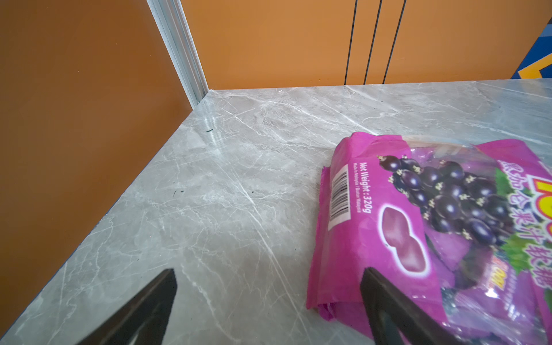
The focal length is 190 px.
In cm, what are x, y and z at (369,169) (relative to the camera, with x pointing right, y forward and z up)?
(7.5, 14.5, 0.0)

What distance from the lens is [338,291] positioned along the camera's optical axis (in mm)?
111

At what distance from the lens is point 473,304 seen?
0.331ft

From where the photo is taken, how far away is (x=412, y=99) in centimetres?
32.4

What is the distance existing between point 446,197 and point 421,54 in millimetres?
342

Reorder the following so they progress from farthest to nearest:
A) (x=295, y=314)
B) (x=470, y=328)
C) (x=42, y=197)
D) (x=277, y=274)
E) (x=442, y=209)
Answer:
(x=42, y=197)
(x=277, y=274)
(x=295, y=314)
(x=442, y=209)
(x=470, y=328)

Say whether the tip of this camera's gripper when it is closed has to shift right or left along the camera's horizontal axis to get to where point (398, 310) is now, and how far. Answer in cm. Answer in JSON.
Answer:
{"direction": "right", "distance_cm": 4.9}

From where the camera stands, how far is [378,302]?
0.277 ft

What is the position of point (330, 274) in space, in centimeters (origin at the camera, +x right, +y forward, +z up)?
(3.8, 12.1, -6.2)

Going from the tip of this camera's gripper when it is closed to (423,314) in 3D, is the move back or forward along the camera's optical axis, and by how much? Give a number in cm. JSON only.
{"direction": "back", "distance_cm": 2.7}

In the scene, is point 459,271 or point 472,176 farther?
point 472,176

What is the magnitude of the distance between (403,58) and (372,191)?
1.161 ft

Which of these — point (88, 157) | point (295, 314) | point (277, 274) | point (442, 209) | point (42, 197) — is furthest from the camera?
point (88, 157)

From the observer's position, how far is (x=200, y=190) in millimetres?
251

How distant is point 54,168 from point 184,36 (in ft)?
1.055

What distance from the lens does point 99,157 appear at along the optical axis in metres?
0.272

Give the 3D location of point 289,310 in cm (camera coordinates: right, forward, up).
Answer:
(1.6, 15.2, -10.4)

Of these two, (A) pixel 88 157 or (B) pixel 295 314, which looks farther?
(A) pixel 88 157

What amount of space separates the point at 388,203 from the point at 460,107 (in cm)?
29.1

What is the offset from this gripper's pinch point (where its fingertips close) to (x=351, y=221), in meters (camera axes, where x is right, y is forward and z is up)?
(0.054, 0.032, 0.019)

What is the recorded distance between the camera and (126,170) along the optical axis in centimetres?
30.8

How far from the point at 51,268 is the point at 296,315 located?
26.8 cm

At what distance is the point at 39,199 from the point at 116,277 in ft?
0.416

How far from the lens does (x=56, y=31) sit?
22.6 cm

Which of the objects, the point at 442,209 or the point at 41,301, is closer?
the point at 442,209

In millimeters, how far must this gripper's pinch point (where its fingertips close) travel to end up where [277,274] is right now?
85

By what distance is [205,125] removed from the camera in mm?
358
